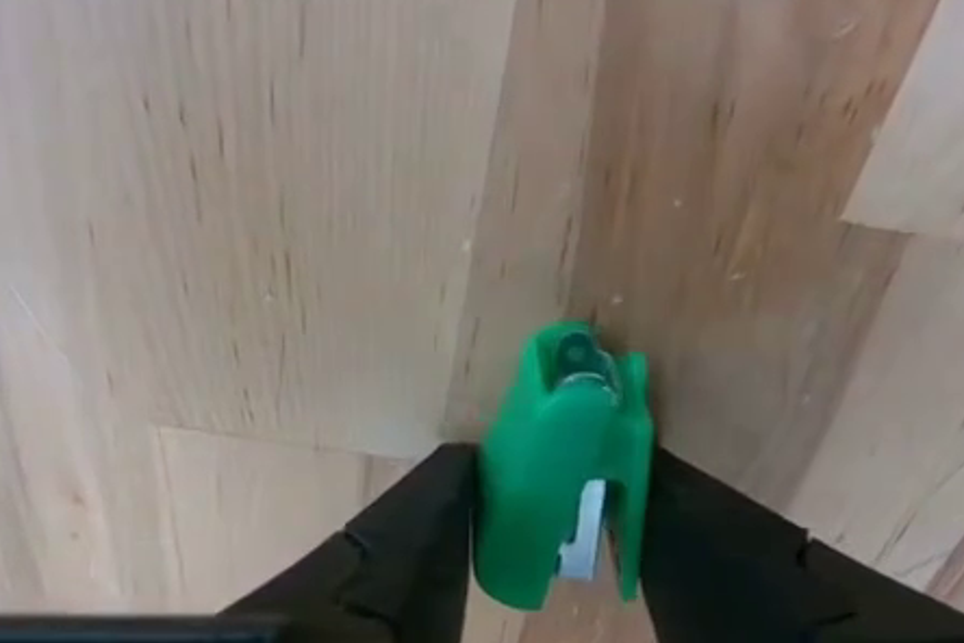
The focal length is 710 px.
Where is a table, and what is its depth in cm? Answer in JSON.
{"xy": [116, 250], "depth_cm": 8.7}
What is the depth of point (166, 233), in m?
0.086
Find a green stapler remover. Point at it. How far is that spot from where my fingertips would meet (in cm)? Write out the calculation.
Where the fingertips would meet: at (554, 491), depth ≈ 11.0 cm
Green stapler remover: at (561, 481), depth ≈ 8.5 cm
Ahead = object depth - fingertip depth = 8.5 - 11.0 = -2.5 cm
Right of the fingertips ≈ -0.1 cm
Down from the fingertips ≈ -0.5 cm
Straight-line distance = √(ahead² + right² + down²) = √((-2.5)² + (-0.1)² + (-0.5)²) = 2.6 cm
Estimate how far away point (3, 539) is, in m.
0.113
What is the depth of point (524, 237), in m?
0.086
